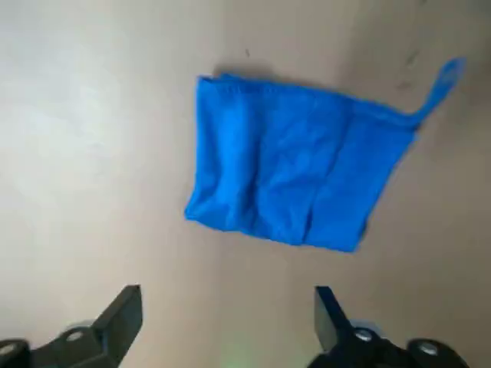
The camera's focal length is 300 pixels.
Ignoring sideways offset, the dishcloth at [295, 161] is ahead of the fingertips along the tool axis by 11.1 centimetres.
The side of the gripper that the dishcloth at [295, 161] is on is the right.
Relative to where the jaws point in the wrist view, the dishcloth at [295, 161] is 6.3 centimetres up.
